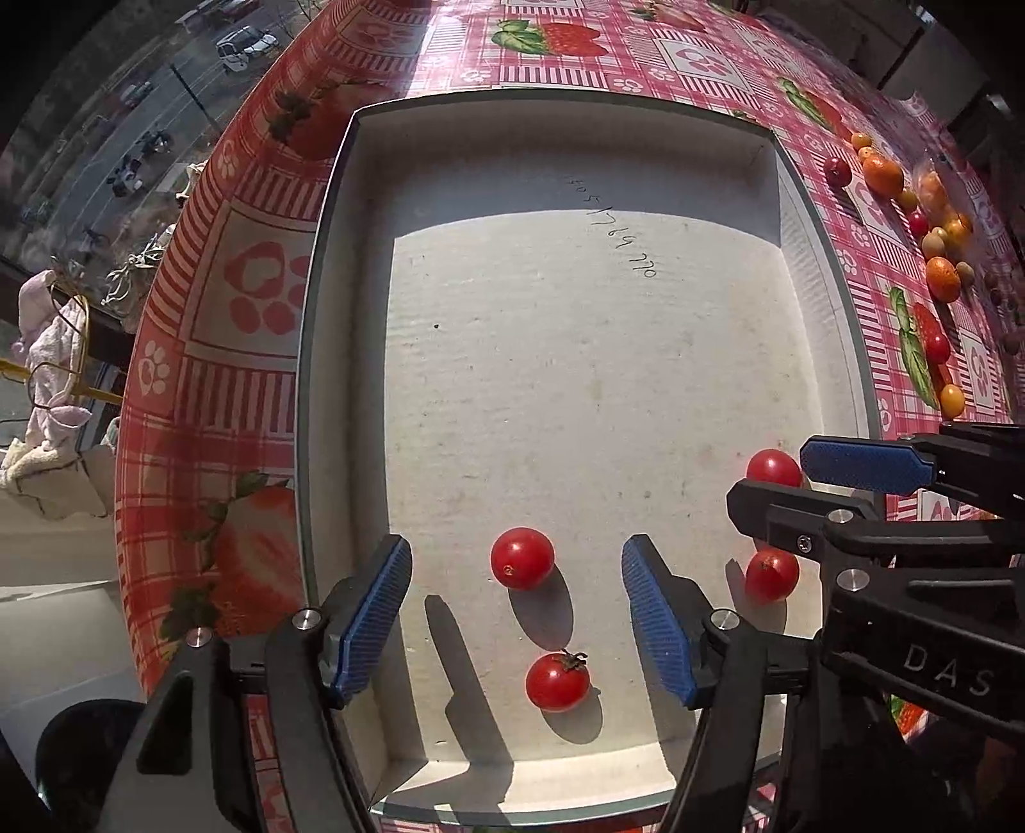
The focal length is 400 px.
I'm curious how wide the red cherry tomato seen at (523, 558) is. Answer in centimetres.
2.0 cm
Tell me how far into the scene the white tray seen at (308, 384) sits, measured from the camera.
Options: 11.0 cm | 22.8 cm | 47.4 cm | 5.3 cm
11.0 cm
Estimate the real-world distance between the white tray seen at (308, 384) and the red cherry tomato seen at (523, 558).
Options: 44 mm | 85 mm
85 mm
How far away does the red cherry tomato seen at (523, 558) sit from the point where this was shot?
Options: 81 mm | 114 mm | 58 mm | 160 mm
114 mm
